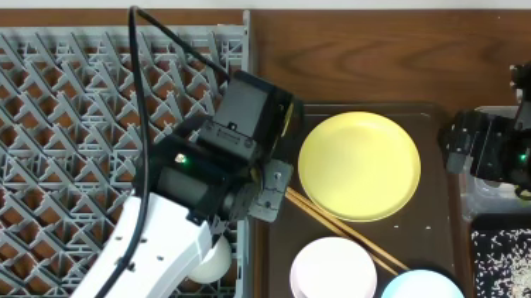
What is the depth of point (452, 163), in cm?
69.7
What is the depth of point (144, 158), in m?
0.510
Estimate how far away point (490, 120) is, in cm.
66.9
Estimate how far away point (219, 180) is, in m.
0.489
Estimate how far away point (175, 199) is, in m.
0.479
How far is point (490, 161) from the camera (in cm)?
67.9
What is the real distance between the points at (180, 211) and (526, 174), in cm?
36.0
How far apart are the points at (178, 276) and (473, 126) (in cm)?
37.0
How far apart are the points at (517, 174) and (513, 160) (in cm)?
1.5
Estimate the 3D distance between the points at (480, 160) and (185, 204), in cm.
34.3
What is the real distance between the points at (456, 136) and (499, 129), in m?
0.043
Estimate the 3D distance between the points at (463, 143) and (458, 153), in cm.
1.3
